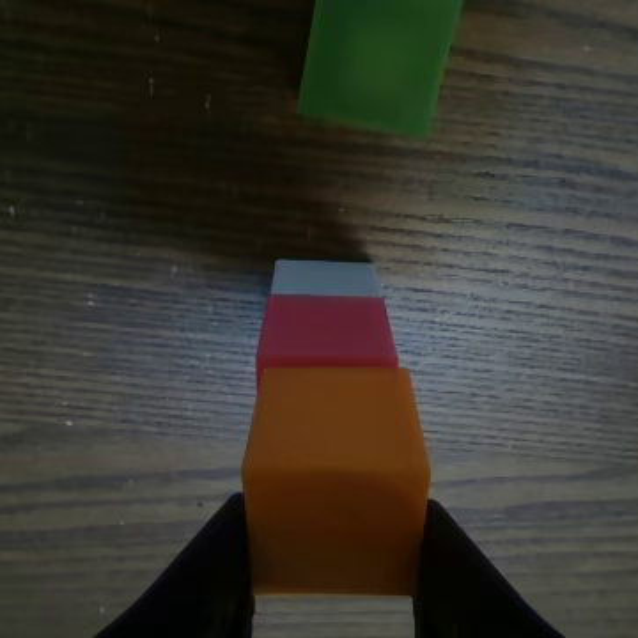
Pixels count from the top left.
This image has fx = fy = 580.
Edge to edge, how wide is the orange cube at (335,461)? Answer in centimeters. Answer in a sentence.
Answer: The span of the orange cube at (335,461) from edge to edge is 2.5 cm.
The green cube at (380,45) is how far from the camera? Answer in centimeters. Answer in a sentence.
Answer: The distance between the lens and the green cube at (380,45) is 10.1 cm.
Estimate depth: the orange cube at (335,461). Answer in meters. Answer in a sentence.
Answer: Relative to the camera, the orange cube at (335,461) sits at a depth of 0.079 m.
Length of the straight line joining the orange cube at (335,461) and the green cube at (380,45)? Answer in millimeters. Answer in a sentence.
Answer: The 3D distance between the orange cube at (335,461) and the green cube at (380,45) comes to 72 mm.
